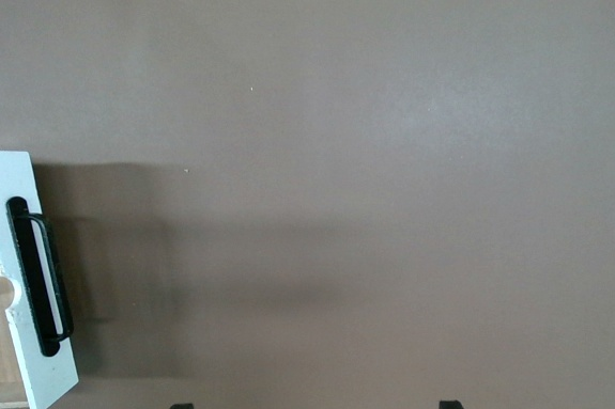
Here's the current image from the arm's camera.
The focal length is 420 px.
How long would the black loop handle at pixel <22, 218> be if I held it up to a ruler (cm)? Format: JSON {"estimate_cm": 20.0}
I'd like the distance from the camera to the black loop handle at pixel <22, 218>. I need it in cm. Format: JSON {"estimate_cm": 48.4}
